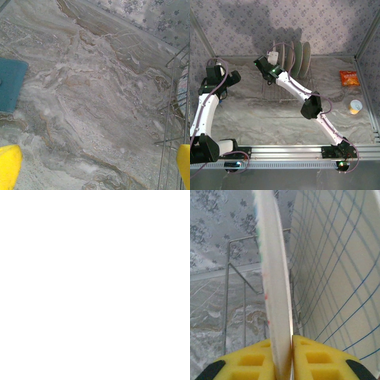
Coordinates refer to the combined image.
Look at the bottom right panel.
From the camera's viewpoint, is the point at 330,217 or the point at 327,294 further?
the point at 327,294

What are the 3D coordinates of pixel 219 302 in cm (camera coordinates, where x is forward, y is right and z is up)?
(34.2, -14.5, -4.0)

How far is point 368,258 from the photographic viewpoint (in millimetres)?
99

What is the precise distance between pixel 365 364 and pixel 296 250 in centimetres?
21.0

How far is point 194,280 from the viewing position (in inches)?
15.22

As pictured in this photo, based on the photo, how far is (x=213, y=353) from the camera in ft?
0.926

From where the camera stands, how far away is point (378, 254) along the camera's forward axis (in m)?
0.087

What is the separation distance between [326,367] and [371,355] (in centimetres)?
6.1

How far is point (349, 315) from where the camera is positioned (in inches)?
5.22

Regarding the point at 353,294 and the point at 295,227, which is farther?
the point at 295,227

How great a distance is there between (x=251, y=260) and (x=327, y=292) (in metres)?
0.285

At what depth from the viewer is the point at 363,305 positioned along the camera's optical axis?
11.0cm

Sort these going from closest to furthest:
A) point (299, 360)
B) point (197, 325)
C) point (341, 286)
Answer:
point (299, 360), point (341, 286), point (197, 325)

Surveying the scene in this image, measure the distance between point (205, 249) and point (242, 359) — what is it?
0.356 m

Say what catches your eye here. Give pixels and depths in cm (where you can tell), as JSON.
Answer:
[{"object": "floral plate", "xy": [273, 289], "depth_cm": 5.8}, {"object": "plaid plate", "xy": [343, 289], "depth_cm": 13.8}, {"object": "dish rack", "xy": [228, 289]}]

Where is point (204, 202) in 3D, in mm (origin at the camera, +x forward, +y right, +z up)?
(279, -146, 151)

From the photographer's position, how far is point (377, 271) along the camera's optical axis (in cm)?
9.0

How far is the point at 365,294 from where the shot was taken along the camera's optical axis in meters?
0.106
